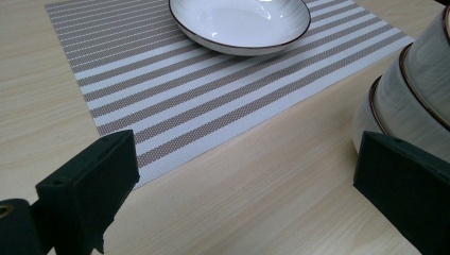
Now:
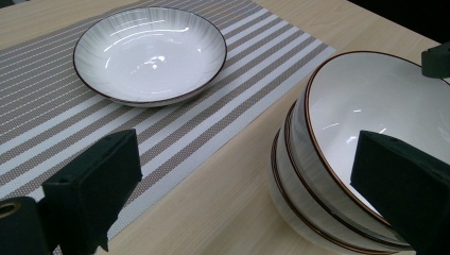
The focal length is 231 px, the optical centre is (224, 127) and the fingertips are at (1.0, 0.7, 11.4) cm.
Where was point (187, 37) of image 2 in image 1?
[267, 6]
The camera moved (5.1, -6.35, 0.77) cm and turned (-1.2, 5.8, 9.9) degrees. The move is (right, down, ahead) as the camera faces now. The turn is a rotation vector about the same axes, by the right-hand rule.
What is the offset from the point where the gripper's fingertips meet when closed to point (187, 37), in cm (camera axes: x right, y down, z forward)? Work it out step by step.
Match in image 1: (267, 6)
Lens distortion: small
Without the rotation = (267, 6) rotated by (1.2, -5.8, -9.9) degrees = (222, -3)
Shift in y = -3 - 37 = -40 px
Pixels from centre = -3 - 127 = -130 px
Depth = (focal length * move down - pixels from centre * move ahead) / shift = (231 * (-6.35) - (-130) * 0.77) / (-40) = (-1466.85 - (-100.1)) / (-40) = -1366.75 / (-40) = 34.2 cm
Right of the camera = (x - centre x) * depth / focal length = (187 - 224) * 34.2 / 231 = -5.5 cm
Down from the camera = (y - centre y) * depth / focal length = (37 - 127) * 34.2 / 231 = -13.3 cm
From the fingertips = (right, down, depth) - fingertips = (-5.5, -13.3, 34.2) - (1.0, 0.7, 11.4) = (-6.5, -14.0, 22.8) cm
Is that point where the fingertips would close? no
